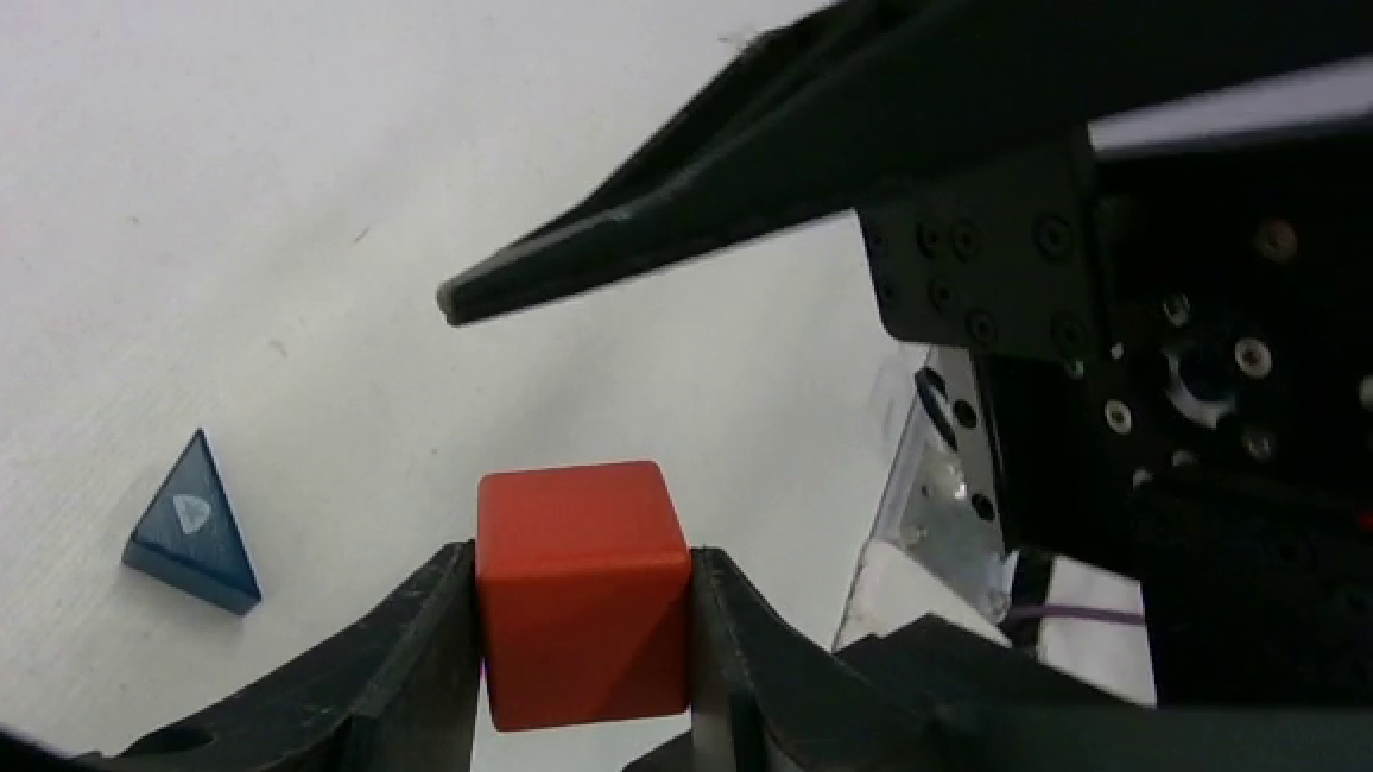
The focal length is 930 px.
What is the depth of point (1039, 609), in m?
0.506
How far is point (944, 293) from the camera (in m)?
0.167
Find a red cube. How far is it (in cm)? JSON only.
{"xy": [583, 592], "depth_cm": 13.2}
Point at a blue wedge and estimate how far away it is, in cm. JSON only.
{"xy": [193, 523], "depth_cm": 27.4}
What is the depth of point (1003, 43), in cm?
10.5
